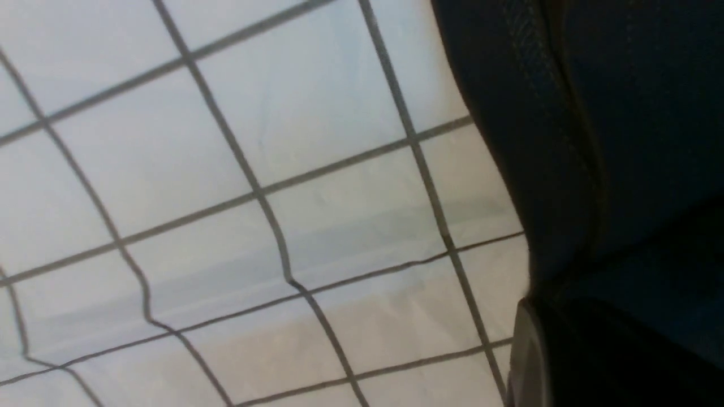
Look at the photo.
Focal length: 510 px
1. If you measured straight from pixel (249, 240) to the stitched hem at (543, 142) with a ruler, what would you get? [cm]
About 9 centimeters, straight-line.
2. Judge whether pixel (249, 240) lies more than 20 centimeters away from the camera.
No
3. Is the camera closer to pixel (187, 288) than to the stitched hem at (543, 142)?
No
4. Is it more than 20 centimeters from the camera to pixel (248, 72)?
No
